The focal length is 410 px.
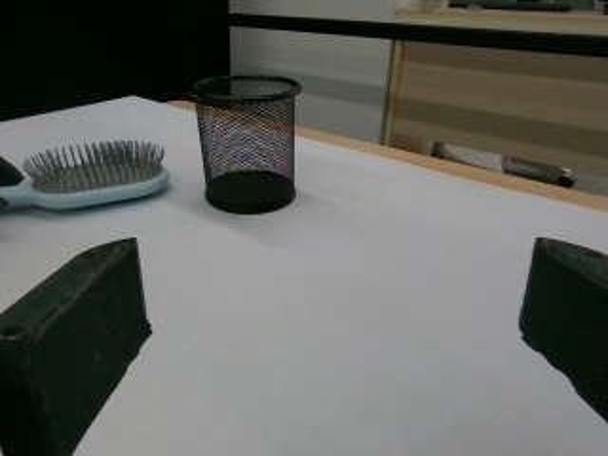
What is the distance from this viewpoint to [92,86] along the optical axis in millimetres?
1461

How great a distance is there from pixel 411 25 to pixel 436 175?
0.827 m

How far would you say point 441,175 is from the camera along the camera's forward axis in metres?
0.436

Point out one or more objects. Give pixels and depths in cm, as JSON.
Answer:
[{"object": "brush", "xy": [97, 171], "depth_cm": 36.1}, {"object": "cup", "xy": [249, 143], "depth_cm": 31.7}]

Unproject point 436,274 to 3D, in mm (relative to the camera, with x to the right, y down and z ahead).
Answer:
(89, 32, 281)

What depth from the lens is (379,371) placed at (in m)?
0.207

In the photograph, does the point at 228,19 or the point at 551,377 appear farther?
the point at 228,19

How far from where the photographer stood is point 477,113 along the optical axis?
1389mm

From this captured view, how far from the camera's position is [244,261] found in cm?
28.7

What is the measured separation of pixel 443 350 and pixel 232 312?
11.9cm

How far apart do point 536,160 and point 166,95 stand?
1391 mm

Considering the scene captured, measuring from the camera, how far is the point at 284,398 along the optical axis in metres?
0.191

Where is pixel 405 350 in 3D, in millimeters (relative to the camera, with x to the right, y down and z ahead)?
(54, 65, 220)

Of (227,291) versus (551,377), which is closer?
(551,377)

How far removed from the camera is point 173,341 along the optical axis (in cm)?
22.0

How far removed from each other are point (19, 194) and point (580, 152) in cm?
144.4

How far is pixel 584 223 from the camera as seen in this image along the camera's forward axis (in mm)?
352

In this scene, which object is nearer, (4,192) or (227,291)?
(227,291)
